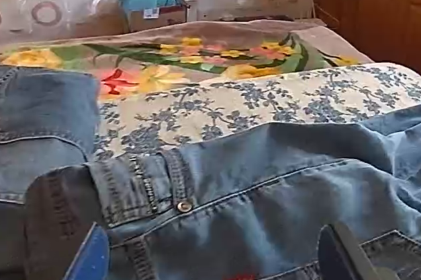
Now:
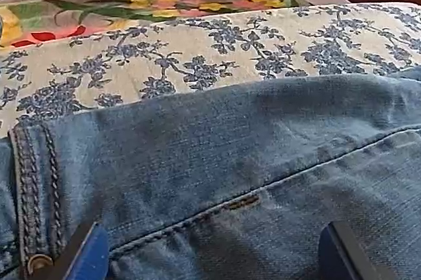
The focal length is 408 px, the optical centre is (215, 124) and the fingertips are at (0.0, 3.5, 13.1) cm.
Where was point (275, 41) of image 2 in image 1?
[286, 99]
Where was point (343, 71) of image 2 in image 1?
[330, 120]
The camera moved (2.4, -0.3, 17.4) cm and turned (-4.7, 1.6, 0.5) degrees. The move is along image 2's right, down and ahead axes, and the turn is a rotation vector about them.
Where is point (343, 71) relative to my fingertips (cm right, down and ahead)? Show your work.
In image 1: (330, 120)
Lens distortion: too large to triangulate
Depth ≈ 31.8 cm
Right of the camera ≈ 10.4 cm
Down from the camera ≈ -4.3 cm
Offset = (right, down, depth) - fingertips = (10.4, -4.3, 31.8) - (0.0, 3.5, 13.1) = (10.4, -7.8, 18.7) cm
Between the fingers? no
